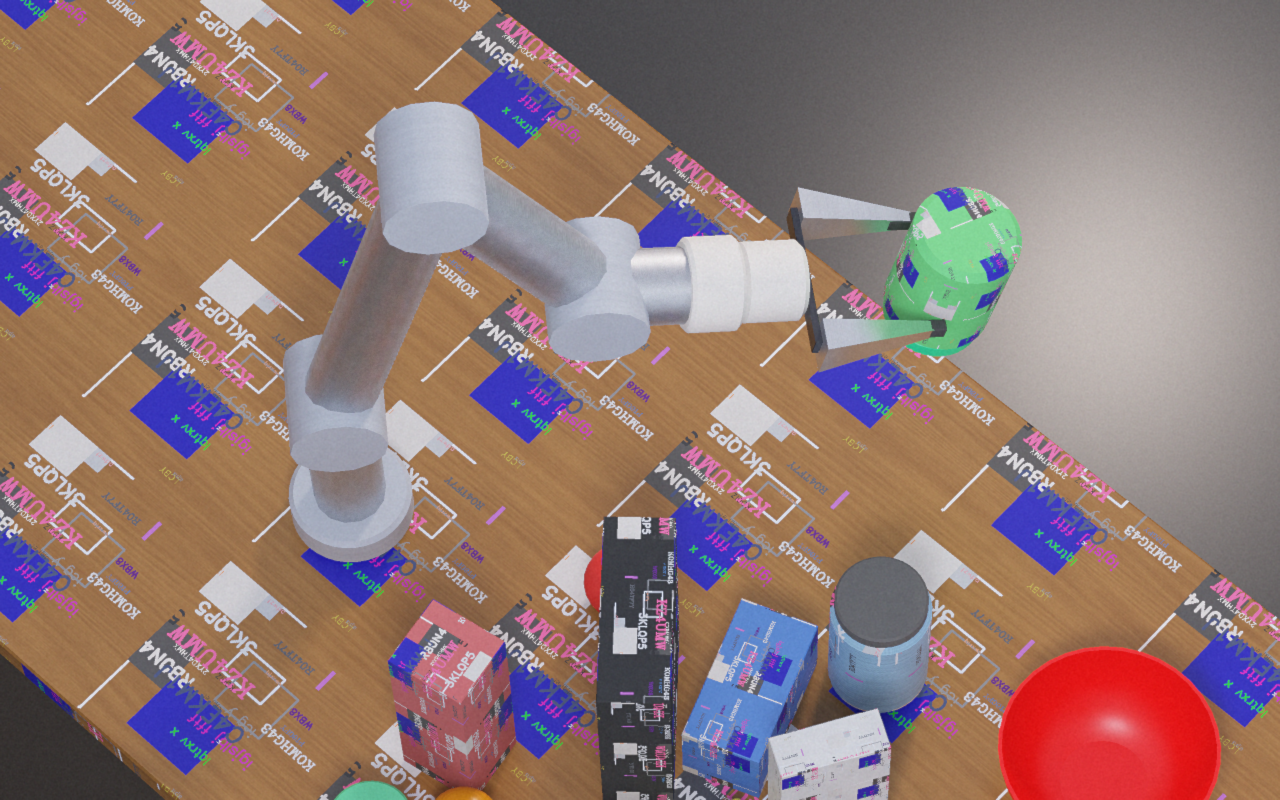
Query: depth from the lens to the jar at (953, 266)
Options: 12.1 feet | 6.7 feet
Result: 12.1 feet
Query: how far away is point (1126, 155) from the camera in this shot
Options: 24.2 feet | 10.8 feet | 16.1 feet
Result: 16.1 feet
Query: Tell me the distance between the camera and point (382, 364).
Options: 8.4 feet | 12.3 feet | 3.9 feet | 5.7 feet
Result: 12.3 feet
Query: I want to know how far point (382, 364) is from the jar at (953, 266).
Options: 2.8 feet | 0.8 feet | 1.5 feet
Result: 1.5 feet
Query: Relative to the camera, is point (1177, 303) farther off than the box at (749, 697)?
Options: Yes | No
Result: Yes
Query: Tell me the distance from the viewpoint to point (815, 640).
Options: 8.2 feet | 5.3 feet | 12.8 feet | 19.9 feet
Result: 12.8 feet
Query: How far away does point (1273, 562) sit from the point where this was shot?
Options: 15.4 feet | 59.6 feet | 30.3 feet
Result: 15.4 feet
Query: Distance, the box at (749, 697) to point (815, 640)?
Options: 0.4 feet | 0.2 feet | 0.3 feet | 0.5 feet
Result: 0.3 feet
